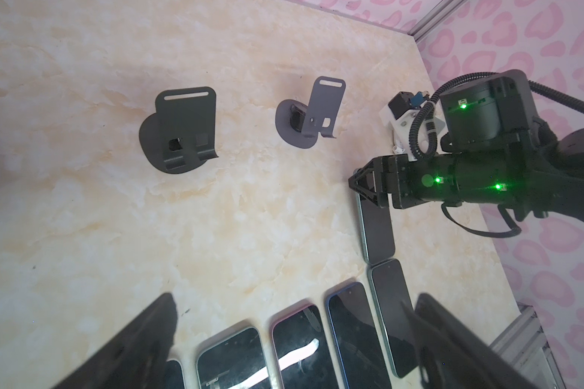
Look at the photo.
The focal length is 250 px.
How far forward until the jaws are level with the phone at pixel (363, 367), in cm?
12.8 cm
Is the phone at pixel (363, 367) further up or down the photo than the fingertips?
down
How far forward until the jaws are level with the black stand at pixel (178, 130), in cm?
18.8 cm
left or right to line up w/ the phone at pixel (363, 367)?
right
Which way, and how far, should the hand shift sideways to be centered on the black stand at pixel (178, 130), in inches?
left 4.5 in
